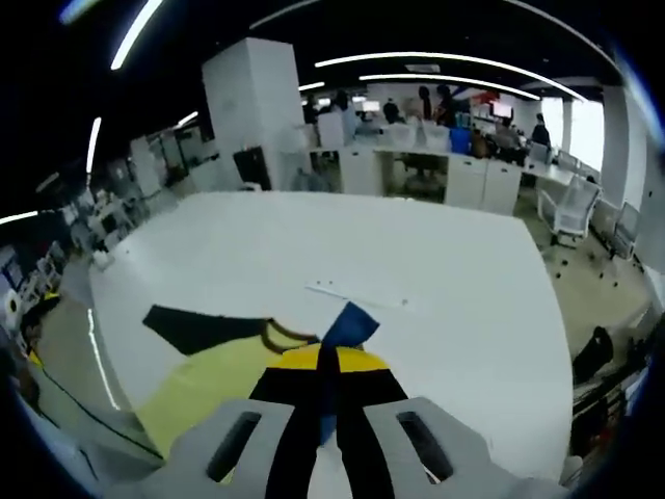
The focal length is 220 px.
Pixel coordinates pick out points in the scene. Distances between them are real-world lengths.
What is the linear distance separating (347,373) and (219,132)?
361.3 centimetres

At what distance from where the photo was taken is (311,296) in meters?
0.545

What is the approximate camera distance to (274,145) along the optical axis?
8.709 feet

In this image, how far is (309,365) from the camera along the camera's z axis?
8.5 centimetres

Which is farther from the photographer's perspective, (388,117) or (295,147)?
(388,117)

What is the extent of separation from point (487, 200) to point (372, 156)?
1287mm

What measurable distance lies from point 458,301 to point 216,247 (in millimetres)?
858

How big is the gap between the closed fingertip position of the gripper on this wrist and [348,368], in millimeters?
41

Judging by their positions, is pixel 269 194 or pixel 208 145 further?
pixel 208 145

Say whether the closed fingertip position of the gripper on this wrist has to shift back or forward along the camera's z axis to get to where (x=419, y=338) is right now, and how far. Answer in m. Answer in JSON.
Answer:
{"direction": "forward", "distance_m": 0.274}

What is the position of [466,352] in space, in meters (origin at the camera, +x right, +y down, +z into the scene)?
(0.277, 0.208, 0.345)

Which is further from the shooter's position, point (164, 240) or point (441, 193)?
point (441, 193)

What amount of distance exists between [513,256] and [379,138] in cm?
239.6

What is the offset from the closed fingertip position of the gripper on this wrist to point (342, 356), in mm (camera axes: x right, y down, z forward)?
(-5, -4, -29)

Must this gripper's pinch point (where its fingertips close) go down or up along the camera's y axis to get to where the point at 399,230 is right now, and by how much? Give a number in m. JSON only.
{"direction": "up", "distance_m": 0.124}

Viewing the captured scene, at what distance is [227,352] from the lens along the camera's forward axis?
42.0 centimetres

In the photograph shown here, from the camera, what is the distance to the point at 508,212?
5.515 ft

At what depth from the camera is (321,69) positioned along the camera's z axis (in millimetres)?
4067

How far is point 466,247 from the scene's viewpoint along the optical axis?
2.001ft

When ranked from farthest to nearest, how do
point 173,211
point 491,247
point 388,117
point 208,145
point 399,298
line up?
point 388,117 > point 208,145 > point 173,211 > point 491,247 > point 399,298

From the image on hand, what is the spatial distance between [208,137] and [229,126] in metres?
0.605

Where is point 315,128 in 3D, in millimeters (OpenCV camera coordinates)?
(-167, -1534, 2477)

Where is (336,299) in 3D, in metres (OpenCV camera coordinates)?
(0.018, 0.121, 0.525)

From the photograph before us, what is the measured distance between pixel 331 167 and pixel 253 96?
1.745 m

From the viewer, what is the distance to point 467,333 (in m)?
0.381

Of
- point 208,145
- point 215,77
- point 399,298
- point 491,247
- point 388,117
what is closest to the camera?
point 399,298

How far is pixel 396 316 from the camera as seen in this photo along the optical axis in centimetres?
45.9
